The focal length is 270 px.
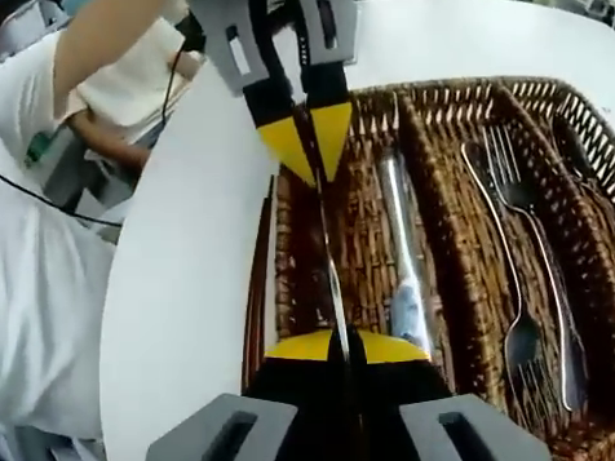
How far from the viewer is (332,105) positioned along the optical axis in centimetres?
13.4

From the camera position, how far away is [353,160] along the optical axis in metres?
0.205

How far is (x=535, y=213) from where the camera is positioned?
0.143 meters

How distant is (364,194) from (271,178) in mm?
90

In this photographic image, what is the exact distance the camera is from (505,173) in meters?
0.163

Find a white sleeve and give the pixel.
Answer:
(21, 96)

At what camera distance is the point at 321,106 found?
5.28 inches

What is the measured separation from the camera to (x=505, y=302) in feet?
0.422

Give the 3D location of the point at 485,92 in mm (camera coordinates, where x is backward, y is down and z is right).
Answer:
(-171, -115, 144)

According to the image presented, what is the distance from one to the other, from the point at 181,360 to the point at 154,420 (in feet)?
0.144

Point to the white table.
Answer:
[184, 289]

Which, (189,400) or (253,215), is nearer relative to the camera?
(189,400)

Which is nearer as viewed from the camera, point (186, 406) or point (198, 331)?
point (186, 406)

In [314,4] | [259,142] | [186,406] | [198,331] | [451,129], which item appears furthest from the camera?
[259,142]

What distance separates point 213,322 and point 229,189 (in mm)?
116

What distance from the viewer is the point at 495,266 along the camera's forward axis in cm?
14.1

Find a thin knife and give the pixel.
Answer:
(328, 251)

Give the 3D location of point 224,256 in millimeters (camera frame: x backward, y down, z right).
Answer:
(-186, 18, -59)

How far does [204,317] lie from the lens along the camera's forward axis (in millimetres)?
156

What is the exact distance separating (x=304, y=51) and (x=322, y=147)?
56 mm
